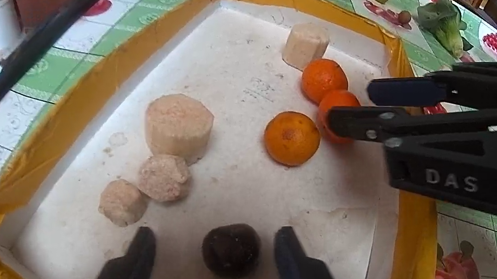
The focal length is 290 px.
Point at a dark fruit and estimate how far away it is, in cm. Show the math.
Location: (230, 247)
Opposite edges: (202, 251), (259, 251)
Span in pixels = 259 − 202 = 57 px
True span ≈ 2.5 cm
Distance from the camera = focal length × true span / span in pixels = 290 × 2.5 / 57 = 12.7 cm
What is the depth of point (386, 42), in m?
0.219
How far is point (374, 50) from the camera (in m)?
0.233
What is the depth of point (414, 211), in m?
0.121
